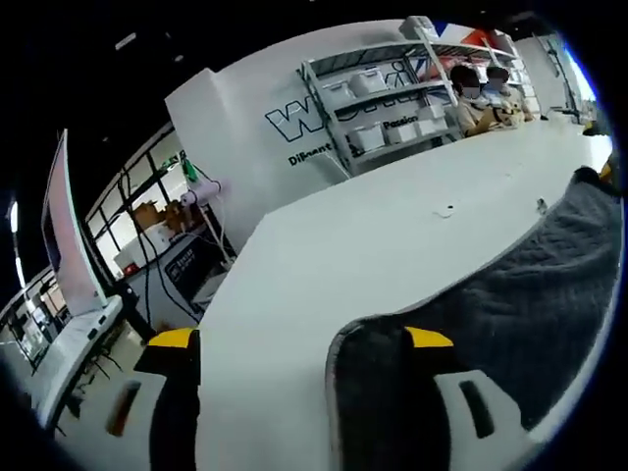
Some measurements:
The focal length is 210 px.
1. Say the depth of the white wall panel located at (x=256, y=117). Use centimetres. Roughly is fine.
236
2. Is the camera closer to the point at (x=221, y=312) than to the point at (x=220, y=105)?
Yep
3. How far is the point at (x=342, y=102) from where the picture was taken (centimetres)? Roughly is fine.
186
4. Does the point at (x=465, y=310) appear deeper in the image than the point at (x=289, y=370)?
Nope
5. What's the distance to the point at (x=323, y=244) from the camera position (centimetres)? Roughly is fine.
40
6. What's the depth to the point at (x=278, y=165) (centimetres)? Roughly is fine.
262
7. Based on this photo, what's the distance between the white wall panel located at (x=256, y=117) and the point at (x=289, y=370) (centimetres)? Roughly is fine.
287
